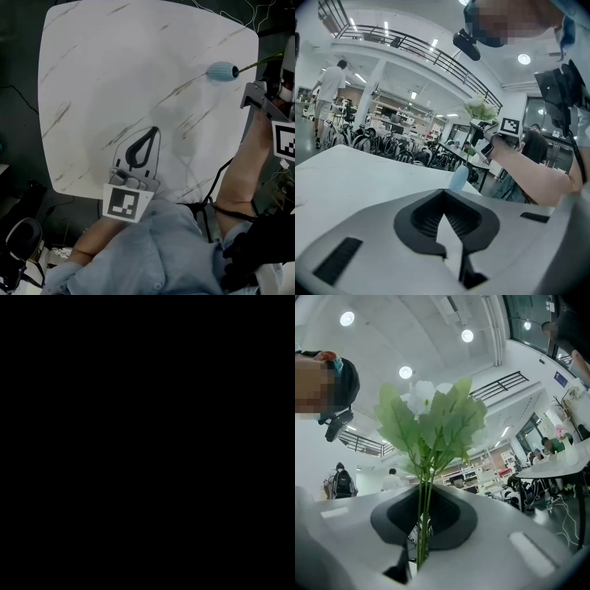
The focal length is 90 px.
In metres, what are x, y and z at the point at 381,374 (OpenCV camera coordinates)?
(-2.881, -3.393, 2.959)

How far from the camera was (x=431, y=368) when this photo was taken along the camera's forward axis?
3590mm

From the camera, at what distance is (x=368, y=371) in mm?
2503

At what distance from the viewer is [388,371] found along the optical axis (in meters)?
3.00

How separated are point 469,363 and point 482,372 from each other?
0.84 meters

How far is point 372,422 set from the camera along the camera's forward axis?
476.5 cm

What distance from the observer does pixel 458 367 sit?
140.09 inches

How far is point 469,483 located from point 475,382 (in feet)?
12.76

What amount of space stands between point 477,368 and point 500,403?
2.47m

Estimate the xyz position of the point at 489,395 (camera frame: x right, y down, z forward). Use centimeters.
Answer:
(179.4, -171.5, 283.1)

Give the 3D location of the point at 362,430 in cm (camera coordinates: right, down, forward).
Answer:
(-605.6, -93.6, 490.3)

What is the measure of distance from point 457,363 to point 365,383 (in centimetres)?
495.8

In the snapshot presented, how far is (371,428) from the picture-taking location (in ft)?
16.94

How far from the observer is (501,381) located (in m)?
2.80

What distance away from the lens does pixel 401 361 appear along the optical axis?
286.9 cm

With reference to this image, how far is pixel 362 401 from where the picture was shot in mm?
3550
